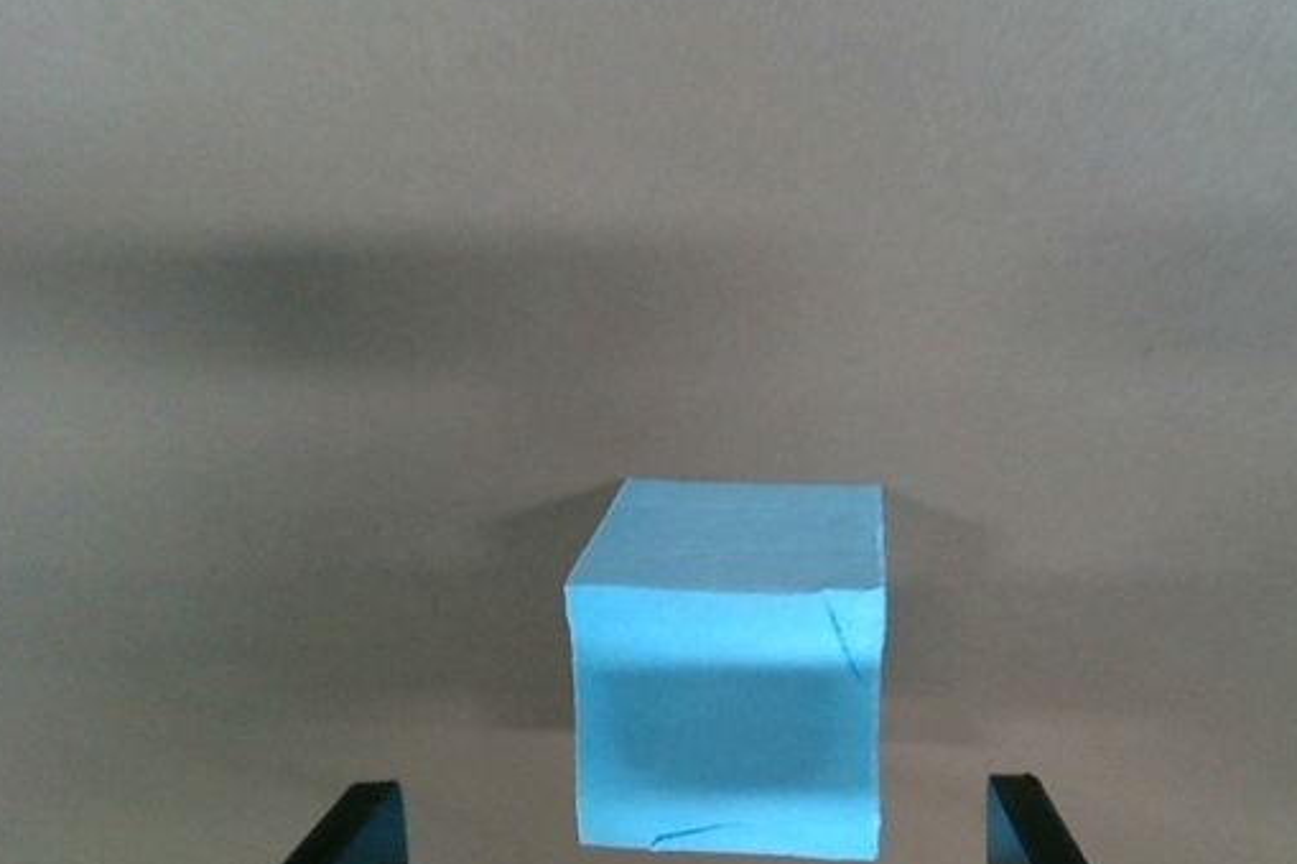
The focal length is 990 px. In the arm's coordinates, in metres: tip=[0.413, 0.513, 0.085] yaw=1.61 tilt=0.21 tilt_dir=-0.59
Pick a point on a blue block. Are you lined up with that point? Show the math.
Blue block: pixel (724, 605)
Spot straight below the gripper: (718, 723)
Error right in the image ≈ 0.001 m
Error up in the image ≈ 0.024 m
Image right, in the arm's axes = (cos(yaw), sin(yaw)) = (cos(1.61), sin(1.61)) = (-0.039, 0.999)
Image up, in the arm's axes = (-sin(yaw), cos(yaw)) = (-0.999, -0.039)
Move = error right × image right + error up × image up = 0.001 × (-0.039, 0.999) + 0.024 × (-0.999, -0.039) = (-0.024, 0.000) m
Target = tip + move = (0.413, 0.513) + (-0.024, 0.000) = (0.389, 0.513) m
Distance to move = √((-0.024)² + 0.000²) = 0.024 m
Lined up (within 0.02 m)? 0.024 ≥ 0.02, so no
